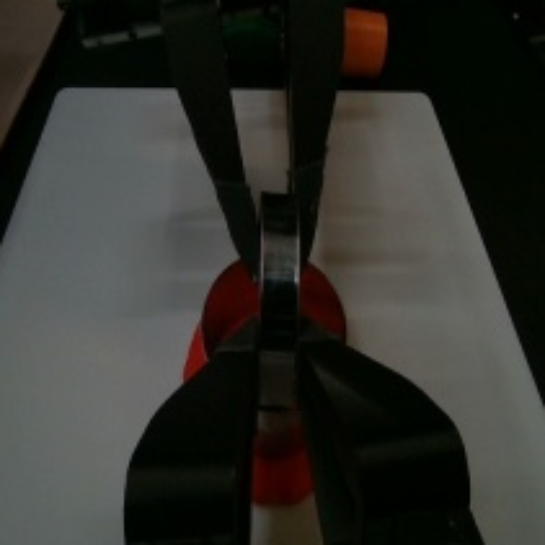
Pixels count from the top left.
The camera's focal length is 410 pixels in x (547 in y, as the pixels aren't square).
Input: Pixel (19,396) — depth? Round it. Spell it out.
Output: sixteen centimetres
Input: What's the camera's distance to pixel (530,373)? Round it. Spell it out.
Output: eighteen centimetres
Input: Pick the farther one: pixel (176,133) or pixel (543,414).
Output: pixel (176,133)
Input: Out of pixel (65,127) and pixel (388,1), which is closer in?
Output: pixel (65,127)
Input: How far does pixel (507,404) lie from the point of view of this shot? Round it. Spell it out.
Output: seventeen centimetres
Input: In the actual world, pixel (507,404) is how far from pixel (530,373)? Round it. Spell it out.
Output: two centimetres
